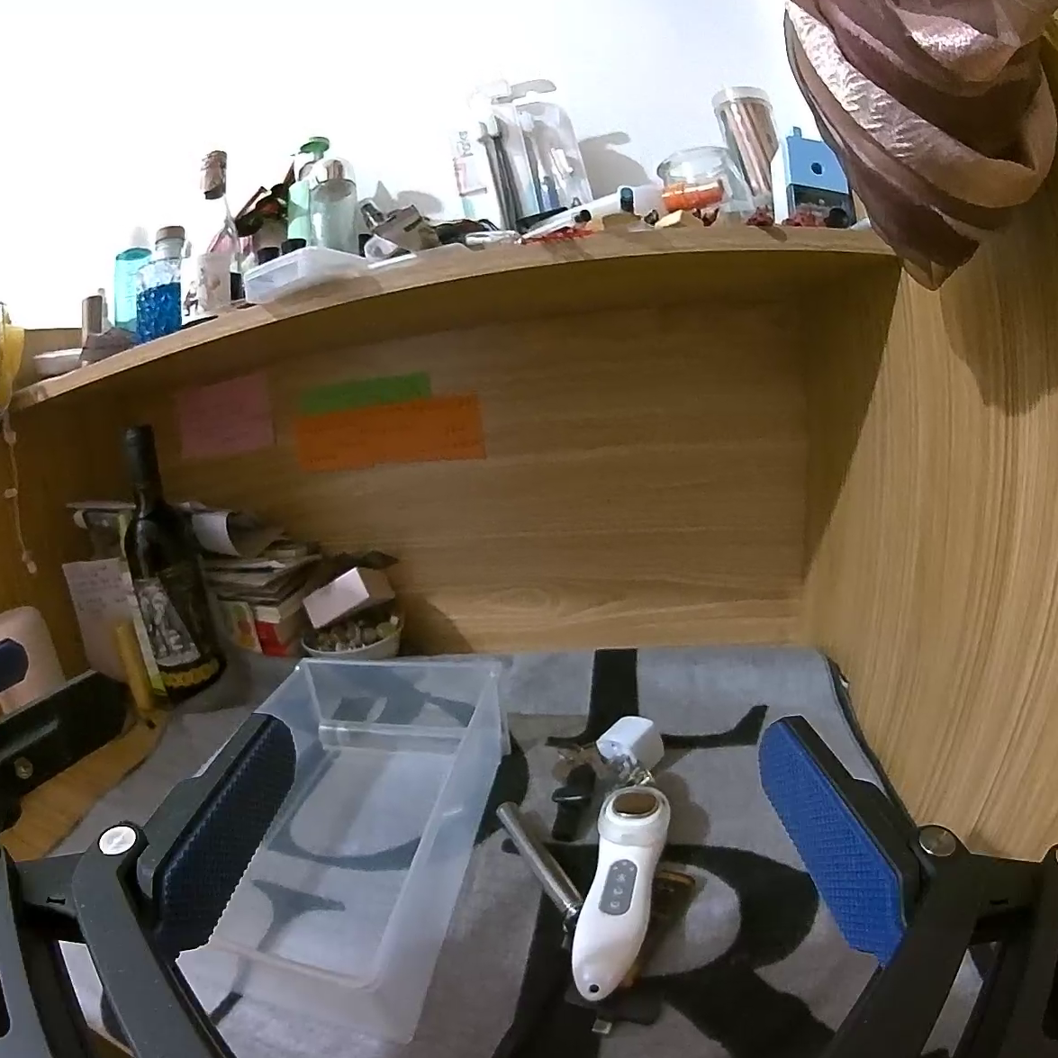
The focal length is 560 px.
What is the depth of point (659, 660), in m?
0.496
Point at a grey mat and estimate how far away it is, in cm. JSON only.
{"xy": [720, 981], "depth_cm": 19.9}
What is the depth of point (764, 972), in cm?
19.7
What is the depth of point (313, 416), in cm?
54.9
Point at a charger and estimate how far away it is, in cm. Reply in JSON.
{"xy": [630, 742], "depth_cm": 35.5}
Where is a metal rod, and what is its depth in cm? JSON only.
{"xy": [536, 859], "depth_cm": 29.0}
